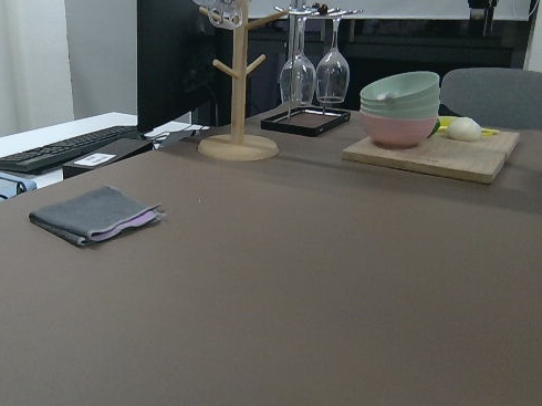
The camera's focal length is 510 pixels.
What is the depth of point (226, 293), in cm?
55.1
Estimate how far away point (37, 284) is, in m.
0.574
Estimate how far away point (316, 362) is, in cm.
44.0
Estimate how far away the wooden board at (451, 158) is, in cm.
90.2
